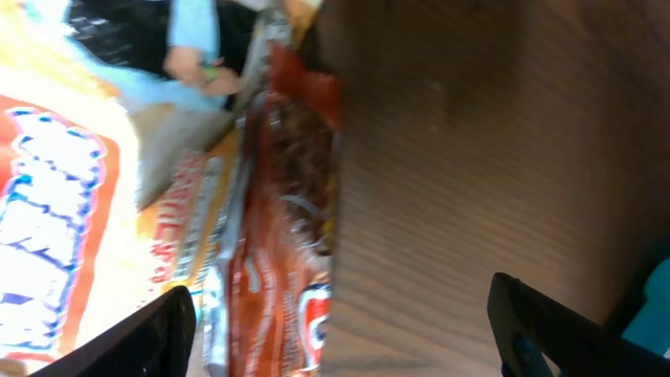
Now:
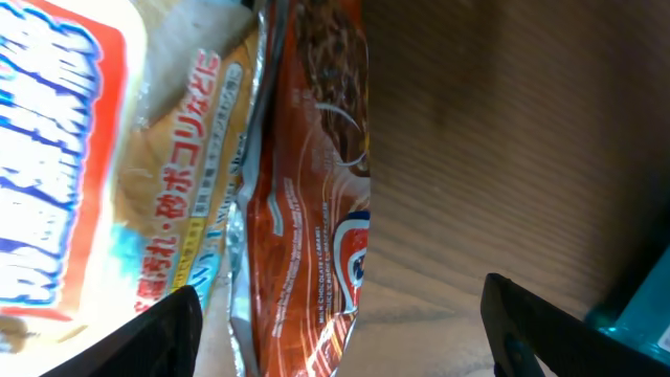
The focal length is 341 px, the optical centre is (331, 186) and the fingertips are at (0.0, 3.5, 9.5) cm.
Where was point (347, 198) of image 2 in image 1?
[309, 272]
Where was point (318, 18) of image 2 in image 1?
[283, 129]
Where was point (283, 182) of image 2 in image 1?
[257, 250]
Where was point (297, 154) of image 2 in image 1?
[267, 233]
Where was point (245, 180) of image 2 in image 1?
[224, 246]
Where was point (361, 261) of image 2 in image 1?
[323, 325]
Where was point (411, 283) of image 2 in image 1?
[384, 333]
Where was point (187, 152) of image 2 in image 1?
[171, 230]
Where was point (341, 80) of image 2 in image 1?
[305, 176]
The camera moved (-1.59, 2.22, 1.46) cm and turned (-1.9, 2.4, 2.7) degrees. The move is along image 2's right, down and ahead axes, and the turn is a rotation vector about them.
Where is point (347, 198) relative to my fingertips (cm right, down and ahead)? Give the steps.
Match in image 1: (309, 272)
Lens distortion: small
Corrected for the turn = (309, 272) rotated by (1.9, -2.4, -2.7) degrees = (299, 262)
Disparity in y = 262 - 198 = 64 px
Pixels from centre = 262 - 186 = 76 px
Depth = (focal length * move down - pixels from centre * move ahead) / disparity = (341 * 2.22 - 76 * 1.46) / 64 = (757.02 - 110.96) / 64 = 646.06 / 64 = 10.1 cm
Right of the camera = (x - centre x) * depth / focal length = (347 - 331) * 10.1 / 341 = 0.5 cm
Down from the camera = (y - centre y) * depth / focal length = (198 - 186) * 10.1 / 341 = 0.4 cm
Offset = (right, down, depth) - fingertips = (0.5, 0.4, 10.1) - (0.0, 3.5, 9.5) = (0.5, -3.1, 0.6) cm
Between the fingers? no
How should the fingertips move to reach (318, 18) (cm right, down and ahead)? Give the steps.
Match in image 1: (283, 129)
Lens distortion: small
Corrected for the turn = (283, 129) rotated by (1.9, -2.4, -2.7) degrees = (265, 120)
Disparity in y = 120 - 18 = 102 px
Pixels from centre = 120 - 186 = -66 px
Depth = (focal length * move down - pixels from centre * move ahead) / disparity = (341 * 2.22 - (-66) * 1.46) / 102 = (757.02 - (-96.36)) / 102 = 853.38 / 102 = 8.4 cm
Right of the camera = (x - centre x) * depth / focal length = (318 - 331) * 8.4 / 341 = -0.3 cm
Down from the camera = (y - centre y) * depth / focal length = (18 - 186) * 8.4 / 341 = -4.1 cm
Offset = (right, down, depth) - fingertips = (-0.3, -4.1, 8.4) - (0.0, 3.5, 9.5) = (-0.3, -7.6, -1.1) cm
Between the fingers? no
